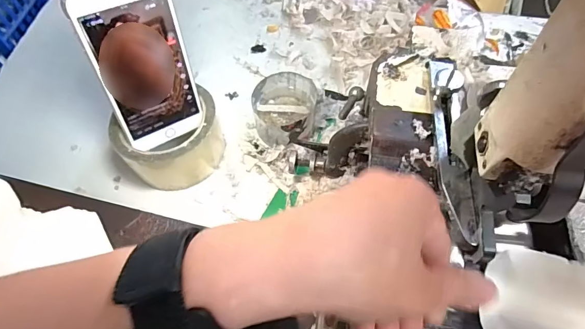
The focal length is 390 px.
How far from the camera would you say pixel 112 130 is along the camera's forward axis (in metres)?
0.38

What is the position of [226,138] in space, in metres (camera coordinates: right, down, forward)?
(-0.074, -0.029, 0.443)

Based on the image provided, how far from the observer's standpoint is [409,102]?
11.55 inches

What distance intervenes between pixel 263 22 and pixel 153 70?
0.23m

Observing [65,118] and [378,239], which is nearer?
[378,239]

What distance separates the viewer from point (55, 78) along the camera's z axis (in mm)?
552

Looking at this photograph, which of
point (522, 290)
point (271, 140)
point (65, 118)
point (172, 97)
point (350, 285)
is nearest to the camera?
point (350, 285)

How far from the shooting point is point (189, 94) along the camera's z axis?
387mm

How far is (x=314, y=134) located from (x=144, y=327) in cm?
31.5

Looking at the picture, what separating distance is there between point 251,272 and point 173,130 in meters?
0.28

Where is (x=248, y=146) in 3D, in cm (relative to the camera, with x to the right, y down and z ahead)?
(-4.7, -2.0, 43.3)

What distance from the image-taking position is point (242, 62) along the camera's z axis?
49.8 centimetres

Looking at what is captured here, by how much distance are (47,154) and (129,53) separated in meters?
0.32

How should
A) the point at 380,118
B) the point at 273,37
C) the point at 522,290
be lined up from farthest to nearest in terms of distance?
1. the point at 273,37
2. the point at 380,118
3. the point at 522,290

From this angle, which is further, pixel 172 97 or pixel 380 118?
pixel 172 97

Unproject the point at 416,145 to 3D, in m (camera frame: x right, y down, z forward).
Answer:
(0.089, -0.014, 0.276)

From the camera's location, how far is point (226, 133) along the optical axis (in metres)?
0.45

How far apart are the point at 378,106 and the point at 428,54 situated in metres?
0.07

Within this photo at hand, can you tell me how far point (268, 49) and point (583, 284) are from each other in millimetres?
417

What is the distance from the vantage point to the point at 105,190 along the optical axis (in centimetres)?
41.8

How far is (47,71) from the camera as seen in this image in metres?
0.54

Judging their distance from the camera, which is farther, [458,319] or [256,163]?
[256,163]

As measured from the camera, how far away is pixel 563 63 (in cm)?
13.7
